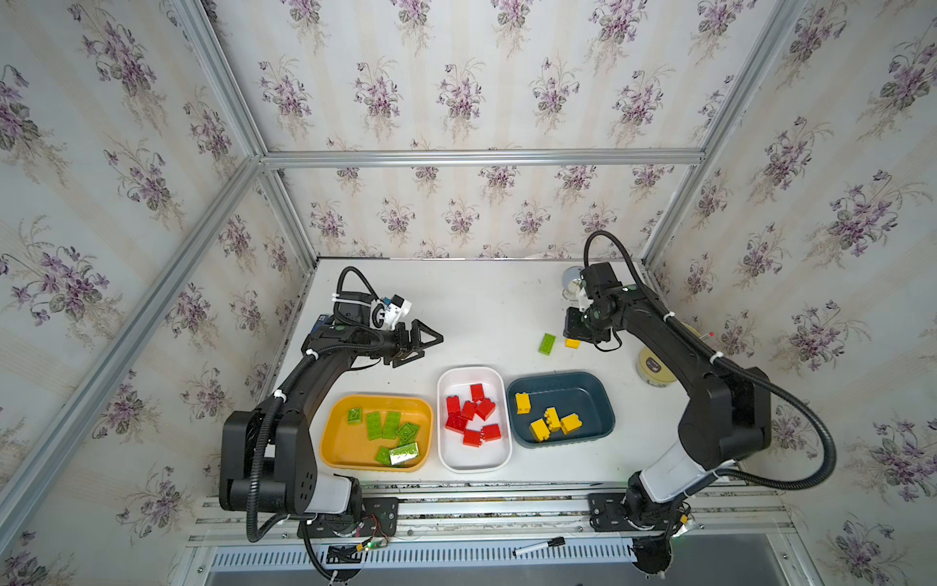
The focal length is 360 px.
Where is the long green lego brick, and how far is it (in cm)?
(374, 419), 86.6 cm
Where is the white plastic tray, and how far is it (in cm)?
(474, 401), 89.9 cm
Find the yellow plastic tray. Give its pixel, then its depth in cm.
(345, 445), 83.3 cm
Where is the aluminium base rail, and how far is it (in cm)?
(524, 532), 73.3 cm
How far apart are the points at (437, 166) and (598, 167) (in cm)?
47.8
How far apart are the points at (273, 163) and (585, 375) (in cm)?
99.4
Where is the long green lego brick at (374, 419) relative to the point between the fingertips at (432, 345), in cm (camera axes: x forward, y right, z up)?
5.0, -14.5, -18.7
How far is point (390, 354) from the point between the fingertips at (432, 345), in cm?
10.7
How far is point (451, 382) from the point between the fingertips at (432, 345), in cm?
13.8
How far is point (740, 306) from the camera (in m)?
0.897
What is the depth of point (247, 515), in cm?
36.9
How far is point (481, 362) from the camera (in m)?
0.990
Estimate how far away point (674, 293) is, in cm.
116.8
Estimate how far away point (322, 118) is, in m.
0.954
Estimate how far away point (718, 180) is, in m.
0.970
